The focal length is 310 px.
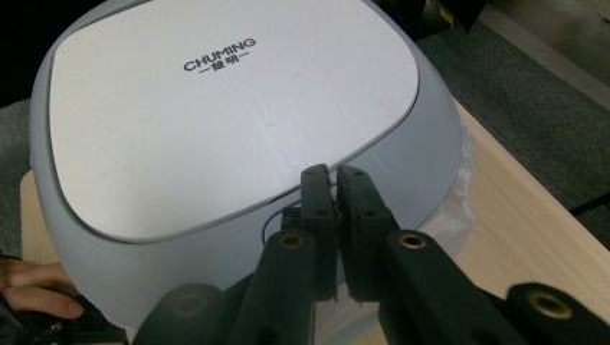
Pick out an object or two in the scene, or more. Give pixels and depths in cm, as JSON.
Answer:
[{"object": "white lid", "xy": [217, 108], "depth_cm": 12.7}]

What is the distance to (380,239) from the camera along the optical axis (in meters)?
0.075

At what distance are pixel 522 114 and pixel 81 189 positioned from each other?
1.474 metres

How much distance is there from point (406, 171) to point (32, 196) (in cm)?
49.8

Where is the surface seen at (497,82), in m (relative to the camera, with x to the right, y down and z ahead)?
(0.809, -0.375, 1.305)

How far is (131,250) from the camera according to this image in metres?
0.110

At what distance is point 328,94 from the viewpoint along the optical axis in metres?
0.128

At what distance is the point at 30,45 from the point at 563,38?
2.177 m

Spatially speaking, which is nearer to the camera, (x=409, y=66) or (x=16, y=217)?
(x=409, y=66)

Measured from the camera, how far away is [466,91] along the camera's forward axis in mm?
1290

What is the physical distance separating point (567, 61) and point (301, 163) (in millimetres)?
1758

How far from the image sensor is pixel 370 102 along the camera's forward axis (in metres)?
0.126

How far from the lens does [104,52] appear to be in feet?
0.535

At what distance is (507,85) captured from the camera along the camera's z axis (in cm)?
129.4

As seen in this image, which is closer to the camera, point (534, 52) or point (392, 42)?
point (392, 42)

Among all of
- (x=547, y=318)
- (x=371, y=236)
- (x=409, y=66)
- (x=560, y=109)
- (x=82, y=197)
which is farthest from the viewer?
(x=560, y=109)

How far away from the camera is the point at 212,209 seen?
0.104 m

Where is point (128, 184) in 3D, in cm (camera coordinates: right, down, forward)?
(-5.8, 0.4, 10.3)
